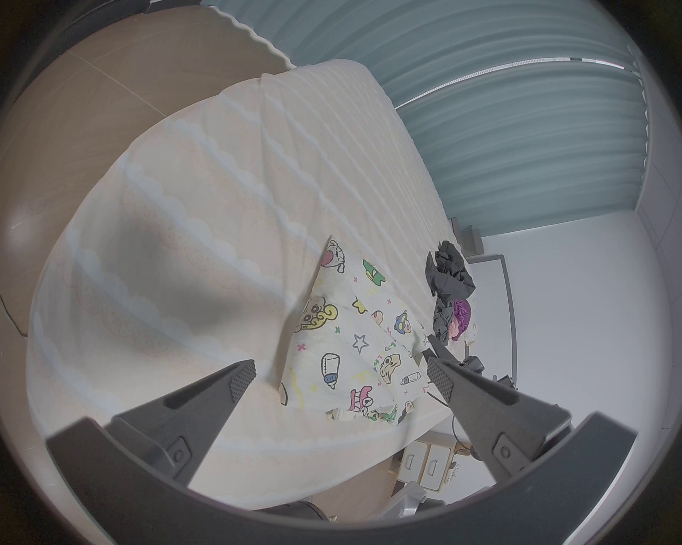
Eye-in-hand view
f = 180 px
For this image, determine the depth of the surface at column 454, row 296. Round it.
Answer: 25in or so.
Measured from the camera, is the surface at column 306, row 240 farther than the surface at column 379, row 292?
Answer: No
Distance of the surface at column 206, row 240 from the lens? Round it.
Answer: Maybe 5in.
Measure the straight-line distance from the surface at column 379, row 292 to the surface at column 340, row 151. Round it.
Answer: Roughly 11in.
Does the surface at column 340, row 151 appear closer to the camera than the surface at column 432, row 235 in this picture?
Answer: Yes
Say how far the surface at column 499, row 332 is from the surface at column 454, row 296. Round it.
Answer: I'd say 47in.
